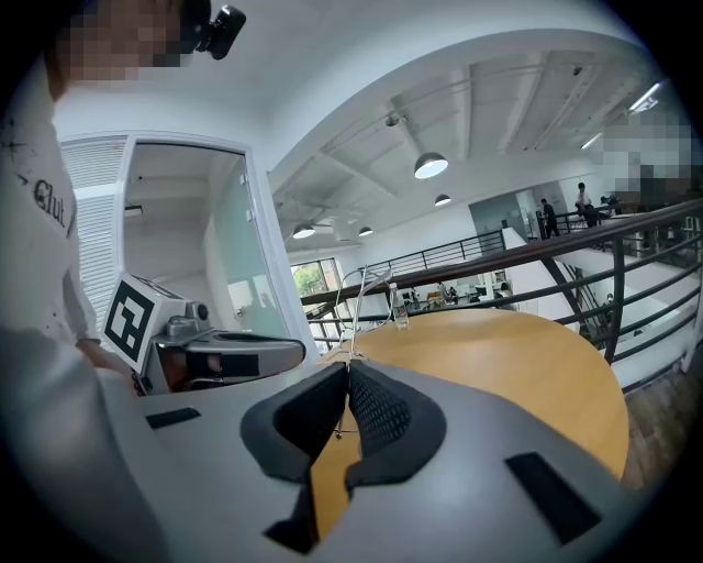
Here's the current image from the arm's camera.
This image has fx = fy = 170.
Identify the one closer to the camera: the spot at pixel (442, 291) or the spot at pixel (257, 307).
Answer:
The spot at pixel (257, 307).
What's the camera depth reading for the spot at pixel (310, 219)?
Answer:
415cm.
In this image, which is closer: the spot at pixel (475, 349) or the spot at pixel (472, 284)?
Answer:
The spot at pixel (475, 349).
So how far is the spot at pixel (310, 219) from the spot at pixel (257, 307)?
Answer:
351cm.
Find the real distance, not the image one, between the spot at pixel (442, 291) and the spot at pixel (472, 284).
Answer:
110cm.
